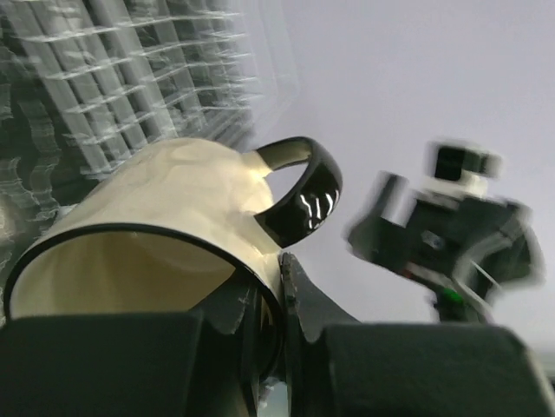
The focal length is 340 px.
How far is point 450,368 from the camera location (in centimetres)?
3.1

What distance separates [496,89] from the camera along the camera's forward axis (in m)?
0.618

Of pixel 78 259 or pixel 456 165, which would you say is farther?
pixel 456 165

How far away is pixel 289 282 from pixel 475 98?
27.16 inches

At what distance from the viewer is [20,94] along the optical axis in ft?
0.871

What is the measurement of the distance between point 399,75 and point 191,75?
1.356 feet

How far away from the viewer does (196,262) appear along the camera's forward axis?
7.07 inches

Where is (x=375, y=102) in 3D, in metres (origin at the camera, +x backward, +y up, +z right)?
(-0.697, 0.224, 0.199)

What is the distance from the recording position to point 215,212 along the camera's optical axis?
105 millimetres

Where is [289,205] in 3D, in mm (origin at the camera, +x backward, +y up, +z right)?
(-106, 2, 3)

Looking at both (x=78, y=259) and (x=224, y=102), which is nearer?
(x=78, y=259)

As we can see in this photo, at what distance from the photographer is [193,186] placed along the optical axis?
11.1 centimetres

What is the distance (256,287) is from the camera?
0.098 m

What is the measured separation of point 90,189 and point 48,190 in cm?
4.1

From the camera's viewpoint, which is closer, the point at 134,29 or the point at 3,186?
the point at 3,186

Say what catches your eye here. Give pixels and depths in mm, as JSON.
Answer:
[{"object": "cream cup", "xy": [156, 200], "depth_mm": 99}]

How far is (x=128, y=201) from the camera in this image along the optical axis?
0.322ft

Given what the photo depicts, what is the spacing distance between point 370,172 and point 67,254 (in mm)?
698
